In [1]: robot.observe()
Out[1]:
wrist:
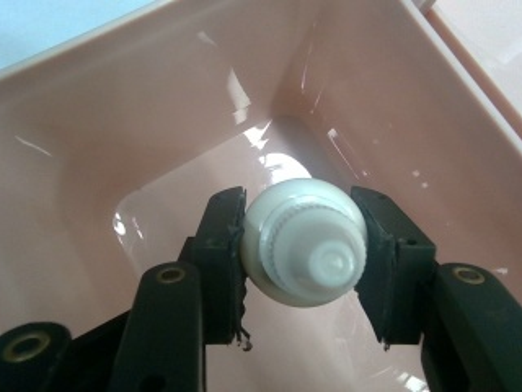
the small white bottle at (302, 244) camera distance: 7 cm
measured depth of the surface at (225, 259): 7 cm
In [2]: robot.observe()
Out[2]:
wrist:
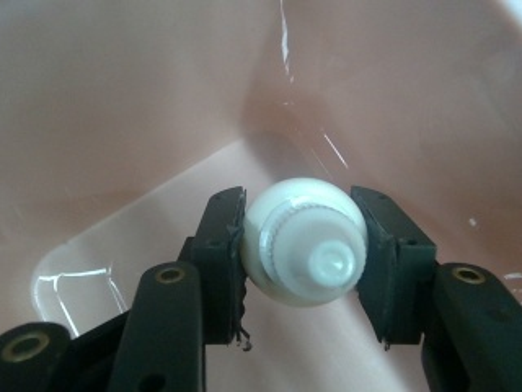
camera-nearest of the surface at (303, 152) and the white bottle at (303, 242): The white bottle at (303, 242)
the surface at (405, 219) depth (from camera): 8 cm
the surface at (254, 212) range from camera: 9 cm
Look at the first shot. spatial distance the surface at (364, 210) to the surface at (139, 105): 11 cm
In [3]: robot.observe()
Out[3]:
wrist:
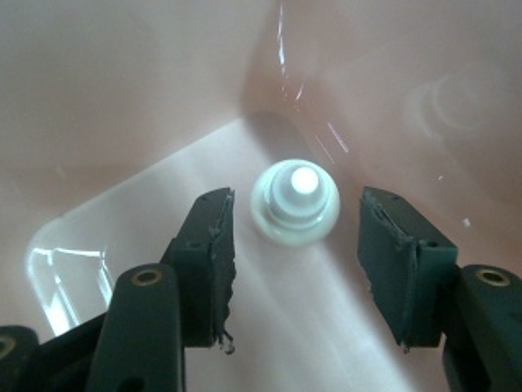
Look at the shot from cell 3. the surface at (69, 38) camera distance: 9 cm
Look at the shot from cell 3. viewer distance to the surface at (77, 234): 17 cm
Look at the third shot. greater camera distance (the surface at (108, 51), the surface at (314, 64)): The surface at (314, 64)
